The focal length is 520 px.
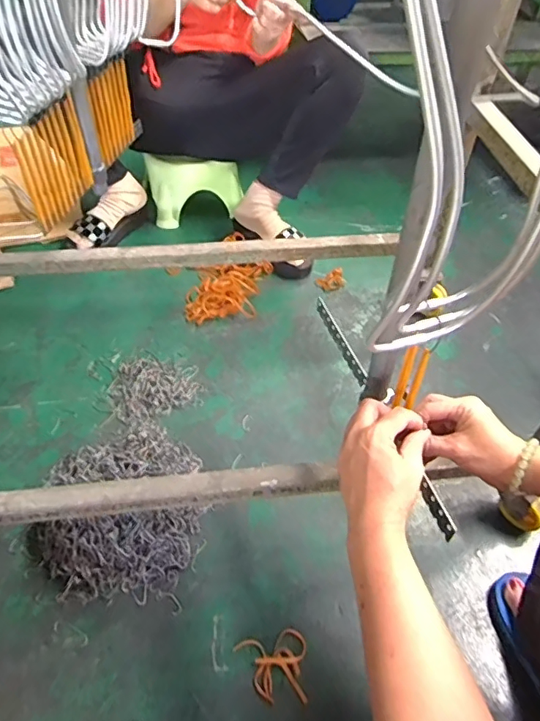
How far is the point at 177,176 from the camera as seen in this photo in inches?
46.18

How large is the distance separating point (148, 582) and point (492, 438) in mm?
486

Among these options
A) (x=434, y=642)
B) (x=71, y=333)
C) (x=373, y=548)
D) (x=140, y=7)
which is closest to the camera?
(x=434, y=642)

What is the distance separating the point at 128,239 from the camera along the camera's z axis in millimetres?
1226

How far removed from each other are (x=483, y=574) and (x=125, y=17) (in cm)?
96.4

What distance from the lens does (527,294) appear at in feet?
3.755

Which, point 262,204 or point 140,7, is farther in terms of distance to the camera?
point 262,204

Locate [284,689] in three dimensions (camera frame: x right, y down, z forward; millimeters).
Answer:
(17, 398, 632)

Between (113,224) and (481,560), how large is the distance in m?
0.966

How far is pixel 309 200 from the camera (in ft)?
4.479

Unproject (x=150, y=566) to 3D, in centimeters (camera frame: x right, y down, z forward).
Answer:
(-16.1, 27.6, 70.2)

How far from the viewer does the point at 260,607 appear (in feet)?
2.279

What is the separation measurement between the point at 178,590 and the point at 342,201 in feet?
3.356

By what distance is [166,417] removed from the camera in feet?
2.899

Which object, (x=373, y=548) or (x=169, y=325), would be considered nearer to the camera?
(x=373, y=548)

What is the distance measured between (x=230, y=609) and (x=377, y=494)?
363 mm

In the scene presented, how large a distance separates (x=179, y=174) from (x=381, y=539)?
3.246 ft

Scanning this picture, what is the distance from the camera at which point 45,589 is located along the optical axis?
68.7 cm

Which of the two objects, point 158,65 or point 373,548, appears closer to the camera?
point 373,548

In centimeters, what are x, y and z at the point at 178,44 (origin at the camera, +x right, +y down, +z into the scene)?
(-18.6, -64.4, 106.5)

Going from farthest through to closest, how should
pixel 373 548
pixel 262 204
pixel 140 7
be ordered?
pixel 262 204, pixel 140 7, pixel 373 548

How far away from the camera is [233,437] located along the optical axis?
2.847ft

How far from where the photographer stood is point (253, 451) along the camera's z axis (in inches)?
33.70
